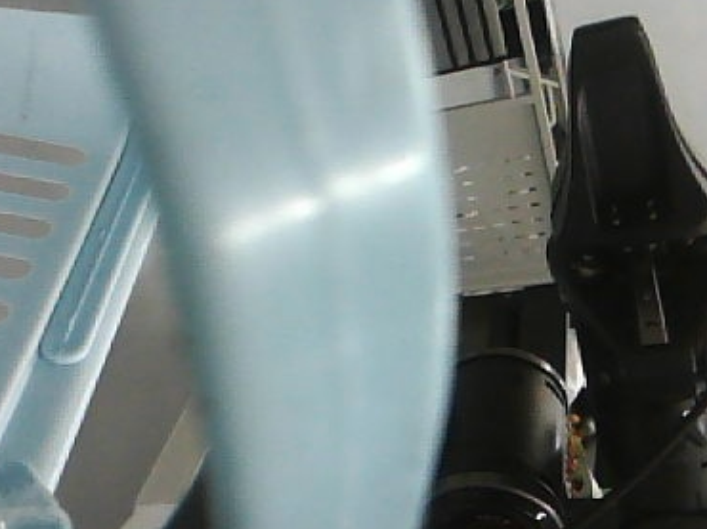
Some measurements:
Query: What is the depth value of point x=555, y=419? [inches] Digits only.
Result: 17.2
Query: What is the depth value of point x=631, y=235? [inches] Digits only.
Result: 13.2
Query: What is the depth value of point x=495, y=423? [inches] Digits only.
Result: 16.9
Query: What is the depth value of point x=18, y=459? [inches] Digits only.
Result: 8.8
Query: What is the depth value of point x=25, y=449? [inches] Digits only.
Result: 9.0
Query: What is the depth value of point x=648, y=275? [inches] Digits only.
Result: 13.4
